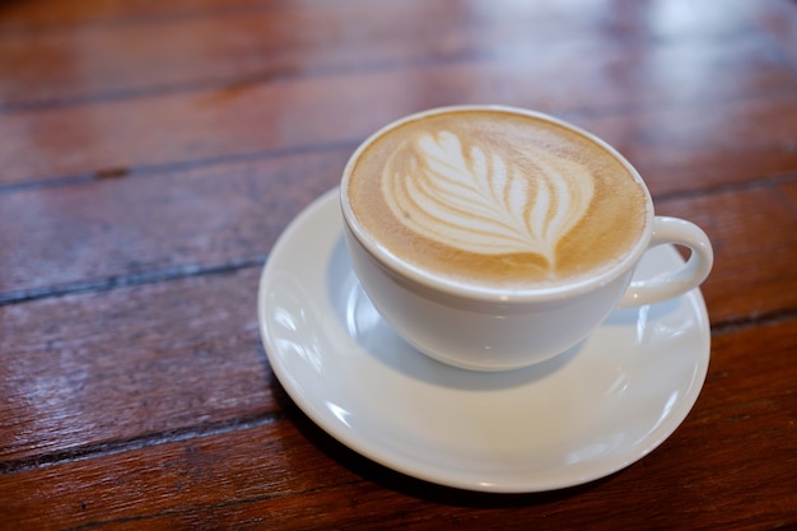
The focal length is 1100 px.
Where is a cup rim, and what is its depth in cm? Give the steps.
Location: (478, 290)
Edges: (343, 212), (648, 242)
Size in pixels = sqrt((648 - 343)^2 + (242 - 212)^2) = 306 px
True size: about 9.6 cm
Depth = focal length * true size / size in pixels = 1100 * 9.6 / 306 = 34.5 cm
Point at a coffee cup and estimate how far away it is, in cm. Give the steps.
Location: (503, 233)
Edges: (343, 210), (709, 264)
Size in pixels = sqrt((709 - 343)^2 + (264 - 210)^2) = 370 px
True size: about 12.5 cm
Depth = focal length * true size / size in pixels = 1100 * 12.5 / 370 = 37.2 cm
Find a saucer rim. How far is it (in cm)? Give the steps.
Location: (418, 466)
Edges: (261, 340), (674, 432)
Size in pixels = sqrt((674 - 261)^2 + (432 - 340)^2) = 423 px
True size: about 13.6 cm
Depth = focal length * true size / size in pixels = 1100 * 13.6 / 423 = 35.4 cm
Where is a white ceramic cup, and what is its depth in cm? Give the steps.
Location: (503, 312)
Edges: (368, 297), (707, 274)
Size in pixels = sqrt((707 - 368)^2 + (297 - 274)^2) = 340 px
True size: about 11.0 cm
Depth = focal length * true size / size in pixels = 1100 * 11.0 / 340 = 35.6 cm
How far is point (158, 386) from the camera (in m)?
0.386
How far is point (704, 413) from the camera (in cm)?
37.7
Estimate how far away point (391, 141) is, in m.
0.406
